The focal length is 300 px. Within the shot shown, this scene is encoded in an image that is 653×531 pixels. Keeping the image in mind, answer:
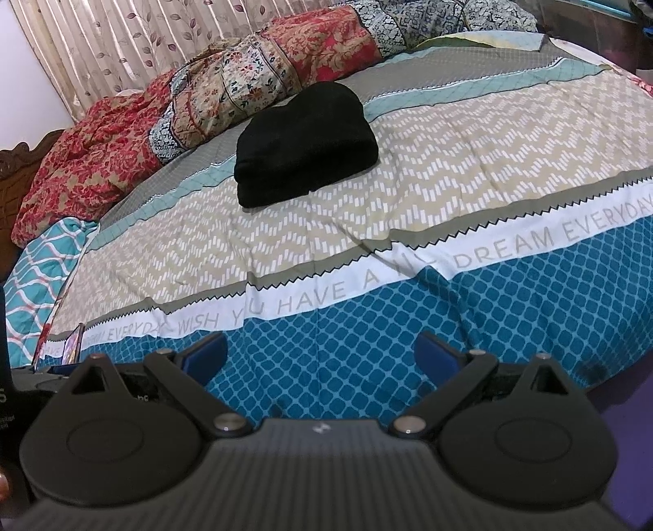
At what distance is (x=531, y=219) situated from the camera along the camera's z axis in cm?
21.6

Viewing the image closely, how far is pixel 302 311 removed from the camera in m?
0.26

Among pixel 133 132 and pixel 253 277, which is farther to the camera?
pixel 133 132

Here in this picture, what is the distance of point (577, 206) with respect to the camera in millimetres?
200

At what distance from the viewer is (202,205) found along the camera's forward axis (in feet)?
1.56

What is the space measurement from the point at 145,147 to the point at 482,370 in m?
0.82

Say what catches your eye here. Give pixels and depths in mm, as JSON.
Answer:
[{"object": "folded pants", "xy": [306, 143], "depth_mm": 336}, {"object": "curtain", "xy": [123, 41], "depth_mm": 830}, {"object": "rumpled quilt", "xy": [253, 78], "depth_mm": 577}, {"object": "patterned bedsheet", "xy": [449, 163], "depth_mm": 300}]

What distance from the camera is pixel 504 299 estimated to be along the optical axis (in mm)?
188

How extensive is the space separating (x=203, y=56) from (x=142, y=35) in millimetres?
556

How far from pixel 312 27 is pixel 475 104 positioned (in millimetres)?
440

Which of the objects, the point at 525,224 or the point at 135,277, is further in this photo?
the point at 135,277

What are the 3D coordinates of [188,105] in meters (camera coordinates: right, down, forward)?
(-0.320, -0.386, 0.613)

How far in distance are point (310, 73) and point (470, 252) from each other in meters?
0.58

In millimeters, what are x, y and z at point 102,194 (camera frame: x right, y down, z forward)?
(-605, -197, 668)

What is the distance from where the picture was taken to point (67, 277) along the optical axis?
24.31 inches

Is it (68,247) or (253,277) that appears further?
(68,247)

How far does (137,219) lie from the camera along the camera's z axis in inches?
22.76

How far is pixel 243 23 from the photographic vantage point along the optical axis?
3.047 ft
